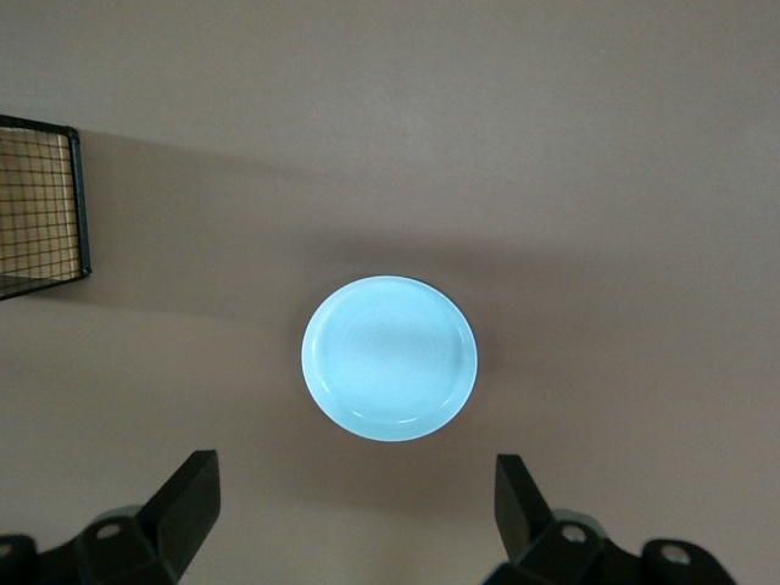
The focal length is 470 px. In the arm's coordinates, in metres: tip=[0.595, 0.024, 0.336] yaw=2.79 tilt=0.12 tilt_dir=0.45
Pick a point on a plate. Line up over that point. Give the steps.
Plate: at (388, 352)
Going straight down, the gripper lands at: (406, 286)
Error right in the image ≈ -0.021 m
Error up in the image ≈ -0.074 m
Image right, in the arm's axes = (cos(yaw), sin(yaw)) = (cos(2.79), sin(2.79)) = (-0.939, 0.344)
Image up, in the arm's axes = (-sin(yaw), cos(yaw)) = (-0.344, -0.939)
Move = error right × image right + error up × image up = -0.021 × (-0.939, 0.344) + (-0.074) × (-0.344, -0.939) = (0.045, 0.062) m
Target = tip + move = (0.595, 0.024) + (0.045, 0.062) = (0.640, 0.086) m
Distance to move = √(0.045² + 0.062²) = 0.077 m
Already lined up (within 0.02 m)? 0.077 ≥ 0.02, so no
